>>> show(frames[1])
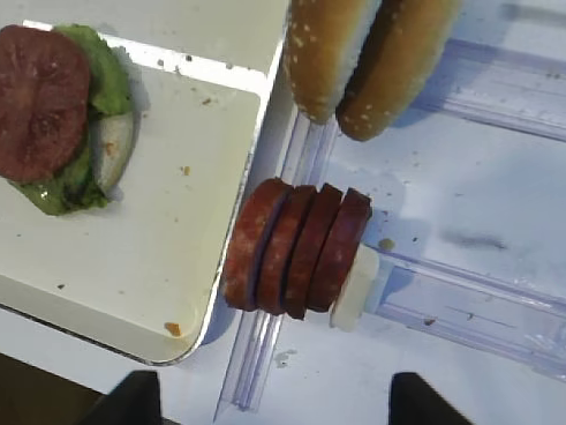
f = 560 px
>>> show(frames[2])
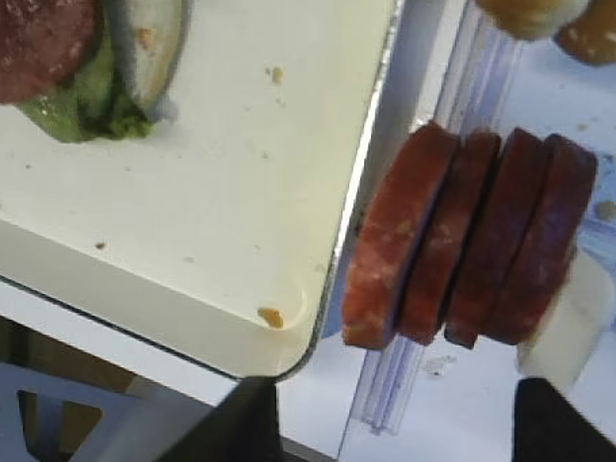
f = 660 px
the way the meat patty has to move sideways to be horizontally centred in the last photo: left.
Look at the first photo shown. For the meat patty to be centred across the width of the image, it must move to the right.
